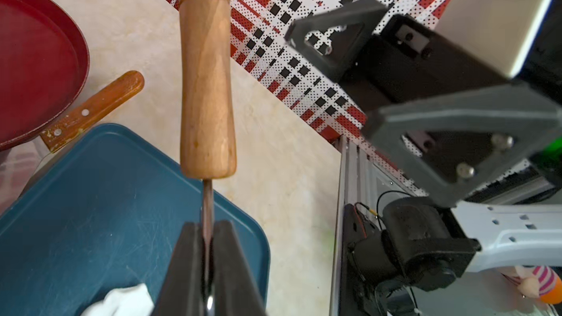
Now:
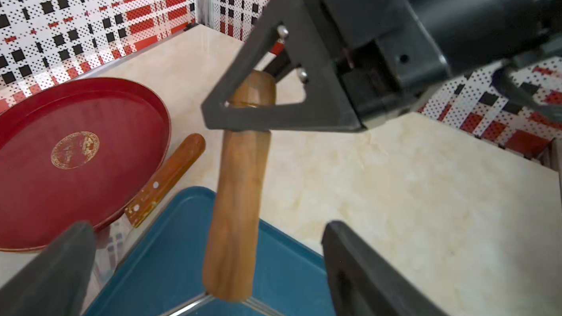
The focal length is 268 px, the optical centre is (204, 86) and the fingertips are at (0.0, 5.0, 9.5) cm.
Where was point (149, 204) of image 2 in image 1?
[74, 130]
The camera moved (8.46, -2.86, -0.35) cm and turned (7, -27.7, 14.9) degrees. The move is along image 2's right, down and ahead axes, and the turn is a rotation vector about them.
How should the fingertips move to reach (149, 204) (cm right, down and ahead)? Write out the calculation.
Match in image 1: (74, 130)
Lens distortion: small
With the camera's turn undone = (74, 130) rotated by (-7, 27.7, -14.9) degrees = (228, 173)
Disparity in x = 228 - 149 = 79 px
Pixels from centre = 228 - 204 = 24 px
Depth = (focal length * move right - pixels from centre * move ahead) / disparity = (268 * 8.46 - 24 * (-0.35)) / 79 = (2267.28 - (-8.4)) / 79 = 2275.68 / 79 = 28.8 cm
Right of the camera: about -5.9 cm
Down from the camera: about 12.0 cm
Offset = (right, down, depth) - fingertips = (-5.9, 12.0, 28.8) - (0.0, 5.0, 9.5) = (-5.9, 7.0, 19.3) cm
Between the fingers? no
